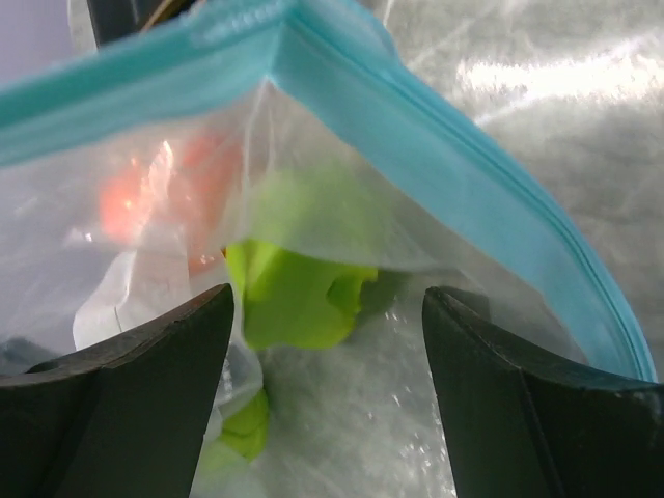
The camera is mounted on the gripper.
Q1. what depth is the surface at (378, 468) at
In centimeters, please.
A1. ~19.0 centimeters

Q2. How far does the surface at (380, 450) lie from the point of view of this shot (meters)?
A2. ~0.187 meters

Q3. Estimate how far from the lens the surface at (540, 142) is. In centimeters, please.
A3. ~11.5 centimeters

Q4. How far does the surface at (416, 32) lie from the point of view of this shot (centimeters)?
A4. ~13.4 centimeters

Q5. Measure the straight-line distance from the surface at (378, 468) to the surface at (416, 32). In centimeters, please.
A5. ~18.4 centimeters

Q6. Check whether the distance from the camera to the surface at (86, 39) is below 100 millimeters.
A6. no

